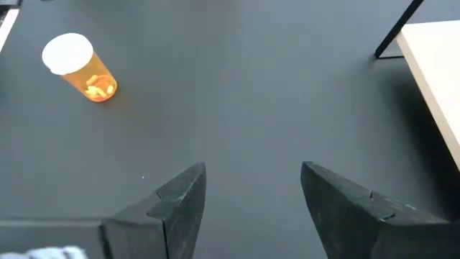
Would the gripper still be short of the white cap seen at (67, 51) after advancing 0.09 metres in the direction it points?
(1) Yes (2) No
(1) Yes
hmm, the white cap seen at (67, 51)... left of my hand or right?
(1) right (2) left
(2) left
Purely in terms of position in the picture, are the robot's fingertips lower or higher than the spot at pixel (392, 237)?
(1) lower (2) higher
(2) higher
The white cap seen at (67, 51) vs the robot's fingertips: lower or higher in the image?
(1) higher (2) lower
(1) higher
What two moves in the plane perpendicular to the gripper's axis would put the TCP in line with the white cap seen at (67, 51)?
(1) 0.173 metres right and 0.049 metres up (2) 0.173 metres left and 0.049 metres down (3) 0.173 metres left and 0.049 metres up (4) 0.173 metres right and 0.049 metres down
(3) 0.173 metres left and 0.049 metres up
